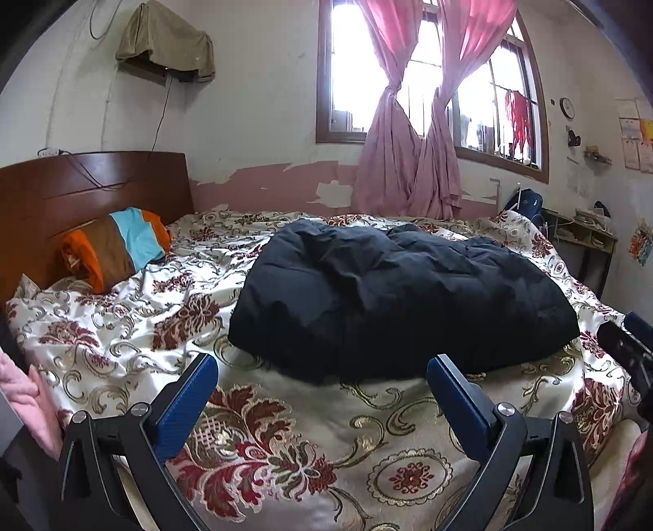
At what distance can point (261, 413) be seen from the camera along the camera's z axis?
25.3 centimetres

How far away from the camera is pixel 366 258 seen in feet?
1.138

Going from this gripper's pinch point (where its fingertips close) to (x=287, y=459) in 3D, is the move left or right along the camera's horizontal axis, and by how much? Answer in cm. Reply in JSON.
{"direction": "left", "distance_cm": 3.3}

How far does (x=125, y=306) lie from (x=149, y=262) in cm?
36.3

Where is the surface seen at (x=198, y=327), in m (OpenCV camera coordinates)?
(-0.205, 0.072, 0.376)

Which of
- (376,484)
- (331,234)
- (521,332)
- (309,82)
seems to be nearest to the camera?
(376,484)

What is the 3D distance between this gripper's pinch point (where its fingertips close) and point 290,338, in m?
0.162

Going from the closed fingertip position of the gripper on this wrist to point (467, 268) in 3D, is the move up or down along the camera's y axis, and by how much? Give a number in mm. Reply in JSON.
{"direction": "up", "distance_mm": 58}

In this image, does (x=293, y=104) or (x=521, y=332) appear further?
(x=293, y=104)

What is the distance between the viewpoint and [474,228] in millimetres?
1302

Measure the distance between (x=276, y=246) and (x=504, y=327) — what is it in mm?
359

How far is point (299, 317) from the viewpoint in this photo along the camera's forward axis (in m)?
0.290

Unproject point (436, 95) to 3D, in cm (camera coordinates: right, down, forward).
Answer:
(73.3, -120.6, 114.9)

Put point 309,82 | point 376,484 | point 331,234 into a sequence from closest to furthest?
point 376,484 → point 331,234 → point 309,82

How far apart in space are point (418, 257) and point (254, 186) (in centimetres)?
141.9

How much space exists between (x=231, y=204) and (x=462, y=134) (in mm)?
1619

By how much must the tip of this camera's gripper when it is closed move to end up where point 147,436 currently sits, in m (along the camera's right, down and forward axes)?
(-0.053, 0.012, -0.078)

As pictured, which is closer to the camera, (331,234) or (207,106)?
(331,234)

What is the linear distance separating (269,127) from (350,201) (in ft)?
2.334

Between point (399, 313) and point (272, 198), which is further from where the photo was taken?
point (272, 198)

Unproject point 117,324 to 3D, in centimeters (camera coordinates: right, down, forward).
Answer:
(-46.5, 9.1, 42.7)

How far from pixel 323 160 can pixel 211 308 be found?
1.307m

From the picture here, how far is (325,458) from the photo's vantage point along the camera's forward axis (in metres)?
0.207

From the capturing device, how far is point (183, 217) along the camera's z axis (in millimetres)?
1268

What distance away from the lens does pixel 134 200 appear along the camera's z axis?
0.919 metres

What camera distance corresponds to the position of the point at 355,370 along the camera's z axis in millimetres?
287

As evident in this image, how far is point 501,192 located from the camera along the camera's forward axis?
1.316m
